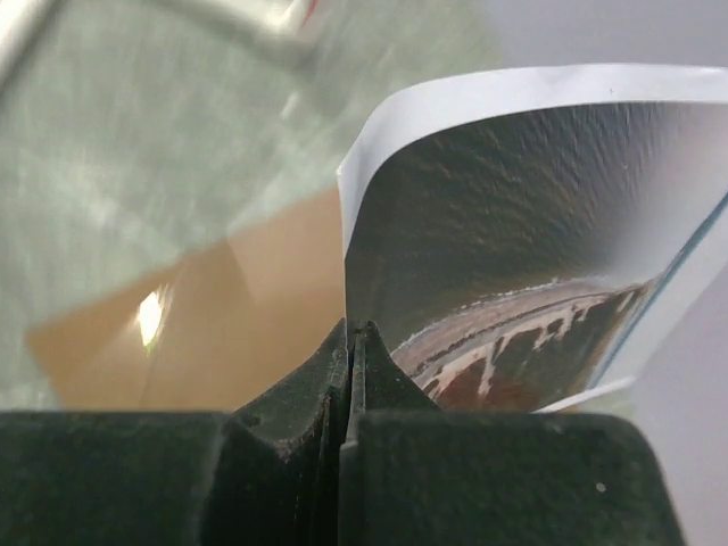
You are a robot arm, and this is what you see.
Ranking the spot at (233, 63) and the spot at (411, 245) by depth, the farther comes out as the spot at (233, 63).
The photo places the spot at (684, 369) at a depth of 18 inches.
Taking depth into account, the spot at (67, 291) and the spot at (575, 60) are 20 inches apart.
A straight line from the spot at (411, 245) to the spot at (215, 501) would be 6 inches long.
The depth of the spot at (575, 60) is 19 inches.
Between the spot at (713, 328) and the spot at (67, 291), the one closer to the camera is the spot at (67, 291).
